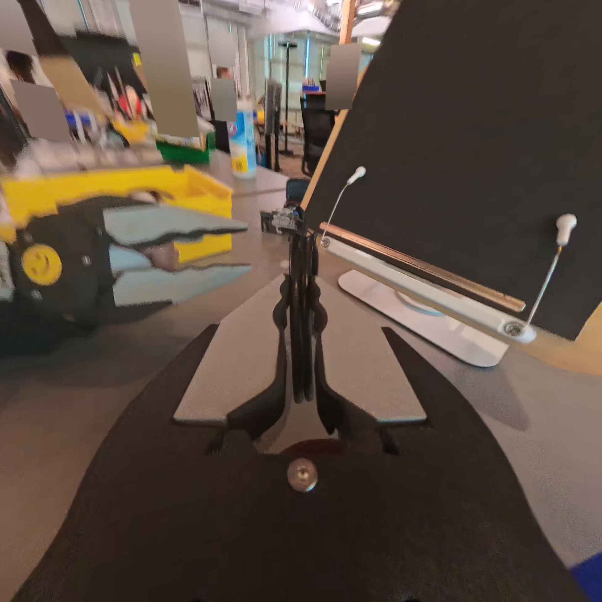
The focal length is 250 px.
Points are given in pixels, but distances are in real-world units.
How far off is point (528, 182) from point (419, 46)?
192 millimetres

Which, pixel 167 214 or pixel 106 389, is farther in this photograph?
pixel 106 389

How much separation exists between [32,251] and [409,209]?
1.036 ft

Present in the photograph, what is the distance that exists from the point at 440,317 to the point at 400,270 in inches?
4.91

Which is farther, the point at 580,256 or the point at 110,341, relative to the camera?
the point at 110,341

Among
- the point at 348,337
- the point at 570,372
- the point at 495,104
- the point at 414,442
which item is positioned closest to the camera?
the point at 414,442

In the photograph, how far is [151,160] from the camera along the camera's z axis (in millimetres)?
1037

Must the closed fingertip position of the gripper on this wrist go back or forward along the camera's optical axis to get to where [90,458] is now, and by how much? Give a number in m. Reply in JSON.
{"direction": "forward", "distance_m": 0.038}

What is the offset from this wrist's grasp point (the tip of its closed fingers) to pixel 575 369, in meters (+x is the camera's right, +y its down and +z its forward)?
(0.202, 0.064, 0.032)

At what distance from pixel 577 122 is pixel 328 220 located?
217mm

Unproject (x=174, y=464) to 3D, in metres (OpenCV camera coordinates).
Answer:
(-0.027, 0.035, 0.054)

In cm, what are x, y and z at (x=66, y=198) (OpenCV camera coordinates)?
(-39.6, -17.4, 42.7)

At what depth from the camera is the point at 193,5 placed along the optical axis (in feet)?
16.252

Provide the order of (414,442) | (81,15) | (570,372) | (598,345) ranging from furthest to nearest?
(81,15), (570,372), (598,345), (414,442)

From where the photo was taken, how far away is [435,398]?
0.227 ft

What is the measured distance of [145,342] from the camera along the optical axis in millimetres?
283

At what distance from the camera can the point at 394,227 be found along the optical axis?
0.866 ft

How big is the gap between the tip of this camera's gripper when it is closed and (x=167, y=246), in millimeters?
147

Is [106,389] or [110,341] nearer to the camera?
[106,389]

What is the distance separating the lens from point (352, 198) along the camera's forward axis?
0.295 meters

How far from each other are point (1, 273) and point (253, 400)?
0.704 ft

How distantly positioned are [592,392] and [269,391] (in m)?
0.365

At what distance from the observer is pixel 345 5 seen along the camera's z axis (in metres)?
4.809

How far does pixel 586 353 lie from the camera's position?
0.182 metres

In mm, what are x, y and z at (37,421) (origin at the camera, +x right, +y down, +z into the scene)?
(-219, 100, 210)

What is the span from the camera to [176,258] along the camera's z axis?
9.76 inches

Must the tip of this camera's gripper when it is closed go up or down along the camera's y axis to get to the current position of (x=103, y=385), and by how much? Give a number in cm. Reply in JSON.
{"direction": "down", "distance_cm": 9.4}
